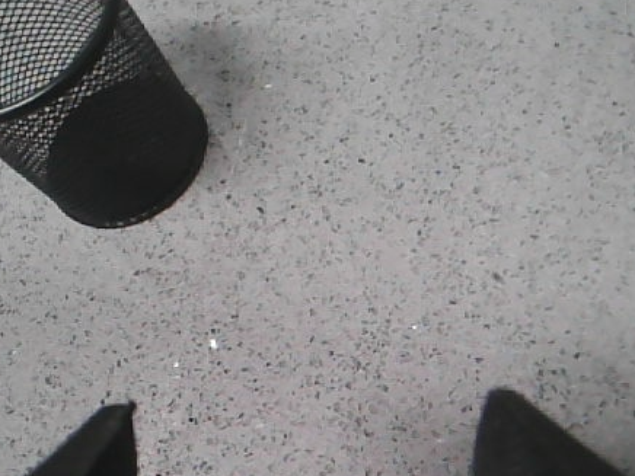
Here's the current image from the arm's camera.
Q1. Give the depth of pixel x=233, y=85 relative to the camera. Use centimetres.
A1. ~35.1 centimetres.

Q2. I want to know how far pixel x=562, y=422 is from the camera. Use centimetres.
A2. ~25.3 centimetres.

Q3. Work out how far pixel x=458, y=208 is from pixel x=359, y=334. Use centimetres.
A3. ~6.7 centimetres.

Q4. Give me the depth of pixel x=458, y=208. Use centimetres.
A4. ~29.6 centimetres.

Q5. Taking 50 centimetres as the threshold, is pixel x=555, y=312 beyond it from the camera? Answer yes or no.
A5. No.

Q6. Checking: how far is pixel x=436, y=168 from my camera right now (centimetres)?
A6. ~30.7 centimetres.

